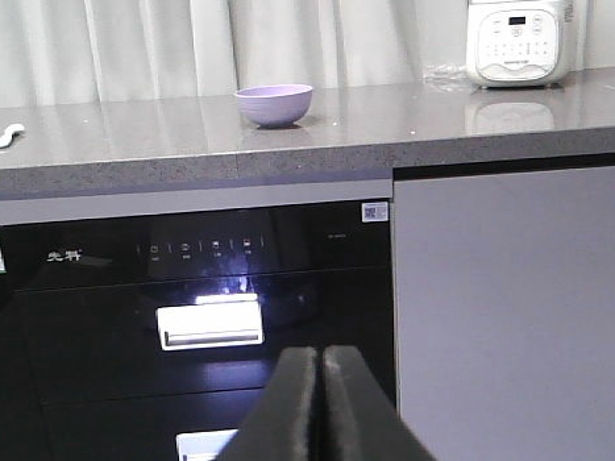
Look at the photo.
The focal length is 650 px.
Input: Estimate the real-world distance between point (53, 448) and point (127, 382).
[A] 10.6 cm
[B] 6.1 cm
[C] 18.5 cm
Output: C
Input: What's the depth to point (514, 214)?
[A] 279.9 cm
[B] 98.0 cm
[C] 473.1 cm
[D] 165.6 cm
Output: B
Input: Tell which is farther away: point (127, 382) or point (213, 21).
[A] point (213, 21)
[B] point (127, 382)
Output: A
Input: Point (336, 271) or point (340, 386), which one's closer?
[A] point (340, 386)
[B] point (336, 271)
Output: A
